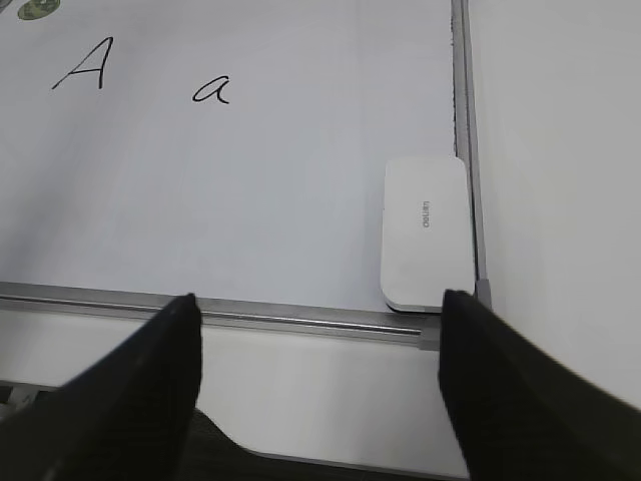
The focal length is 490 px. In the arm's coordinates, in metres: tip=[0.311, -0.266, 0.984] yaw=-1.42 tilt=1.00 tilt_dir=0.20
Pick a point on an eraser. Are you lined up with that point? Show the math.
Eraser: at (426, 233)
Going straight down, the gripper lands at: (340, 456)
Error right in the picture ≈ 0.067 m
Error up in the picture ≈ 0.135 m
Picture right, in the arm's axes = (cos(yaw), sin(yaw)) = (cos(-1.42), sin(-1.42)) = (0.150, -0.989)
Picture up, in the arm's axes = (-sin(yaw), cos(yaw)) = (0.989, 0.150)
Move = error right × picture right + error up × picture up = 0.067 × (0.150, -0.989) + 0.135 × (0.989, 0.150) = (0.144, -0.046) m
New position = tip + move = (0.311, -0.266) + (0.144, -0.046) = (0.455, -0.312) m
Length of the move = √(0.144² + (-0.046)²) = 0.151 m
Lined up (within 0.02 m)? 0.151 ≥ 0.02, so no
